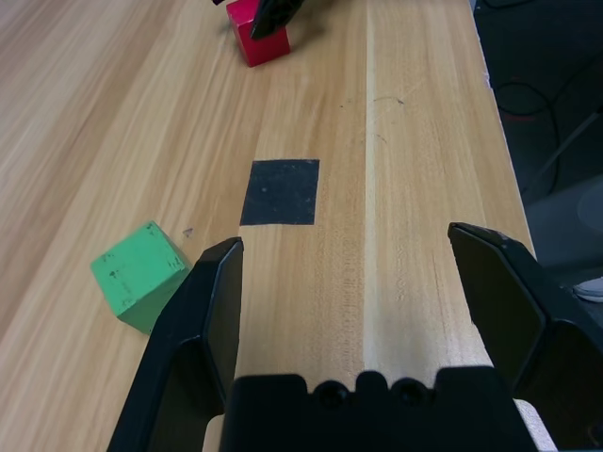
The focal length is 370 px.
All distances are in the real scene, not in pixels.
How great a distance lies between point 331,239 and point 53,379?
0.185m

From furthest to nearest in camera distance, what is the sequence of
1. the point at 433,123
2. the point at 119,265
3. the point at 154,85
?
the point at 154,85
the point at 433,123
the point at 119,265

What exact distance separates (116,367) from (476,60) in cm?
34.0

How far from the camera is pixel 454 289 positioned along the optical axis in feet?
0.678

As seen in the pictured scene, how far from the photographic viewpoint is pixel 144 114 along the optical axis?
325mm

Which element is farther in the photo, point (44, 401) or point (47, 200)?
point (47, 200)

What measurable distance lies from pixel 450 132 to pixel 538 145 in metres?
1.079

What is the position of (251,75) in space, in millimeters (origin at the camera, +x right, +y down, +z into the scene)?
(-45, -135, 330)

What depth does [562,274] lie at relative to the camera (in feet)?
1.197

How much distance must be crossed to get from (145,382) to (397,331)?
0.157 meters

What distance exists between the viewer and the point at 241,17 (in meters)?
0.306

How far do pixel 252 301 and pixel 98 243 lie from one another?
12.6 cm

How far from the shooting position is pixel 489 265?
0.325ft

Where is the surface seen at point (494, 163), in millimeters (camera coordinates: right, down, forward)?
(128, -43, 246)

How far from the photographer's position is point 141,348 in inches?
8.59

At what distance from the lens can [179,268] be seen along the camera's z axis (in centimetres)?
19.6

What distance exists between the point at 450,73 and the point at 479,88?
26 mm

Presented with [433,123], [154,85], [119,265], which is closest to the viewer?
[119,265]

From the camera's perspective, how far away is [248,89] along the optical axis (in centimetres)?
32.1

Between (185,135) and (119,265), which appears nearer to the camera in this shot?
(119,265)

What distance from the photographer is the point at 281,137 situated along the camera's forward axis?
0.289 meters

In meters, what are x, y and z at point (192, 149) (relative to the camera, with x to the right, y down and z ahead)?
(-0.087, -0.063, 0.296)

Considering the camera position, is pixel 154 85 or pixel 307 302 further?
pixel 154 85
